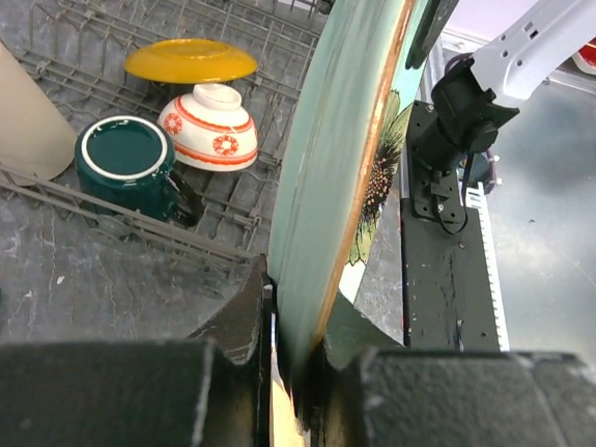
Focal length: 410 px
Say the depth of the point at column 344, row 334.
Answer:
The point at column 344, row 334 sits 3.2 inches from the camera.
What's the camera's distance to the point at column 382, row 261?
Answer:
From the lens, the point at column 382, row 261 is about 18.9 inches away.
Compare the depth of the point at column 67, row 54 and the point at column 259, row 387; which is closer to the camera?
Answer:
Checking the point at column 67, row 54 against the point at column 259, row 387, the one with less depth is the point at column 259, row 387.
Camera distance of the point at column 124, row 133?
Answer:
The distance between the lens and the point at column 124, row 133 is 14.0 inches.
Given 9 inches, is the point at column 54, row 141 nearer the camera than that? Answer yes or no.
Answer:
No.
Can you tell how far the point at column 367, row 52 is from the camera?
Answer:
From the viewpoint of this photo, the point at column 367, row 52 is 2.7 inches away.
